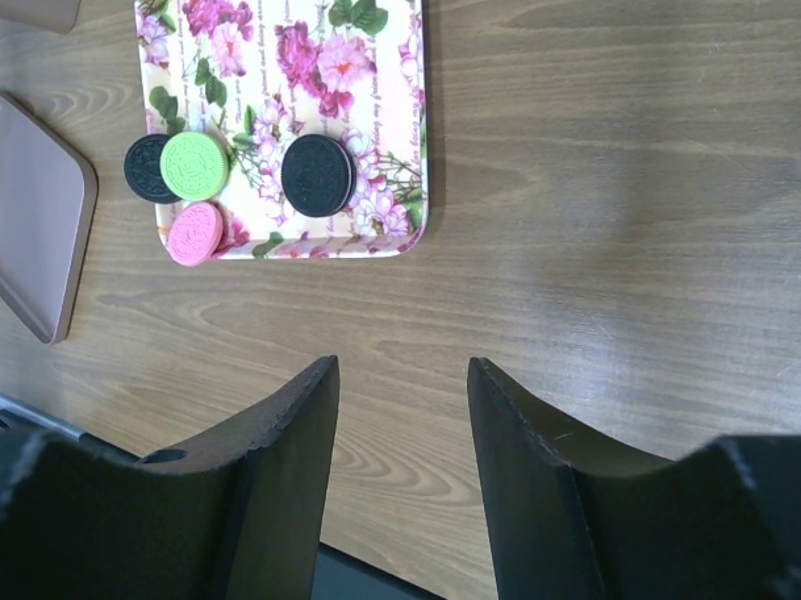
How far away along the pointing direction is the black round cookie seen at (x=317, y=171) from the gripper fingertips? 14.9 centimetres
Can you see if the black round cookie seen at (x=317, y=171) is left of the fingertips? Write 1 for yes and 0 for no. 1
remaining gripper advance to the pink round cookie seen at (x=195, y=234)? 15.9 centimetres
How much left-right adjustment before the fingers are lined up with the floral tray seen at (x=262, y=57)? Left by 8.4 centimetres
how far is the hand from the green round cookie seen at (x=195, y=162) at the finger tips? 24.4 centimetres
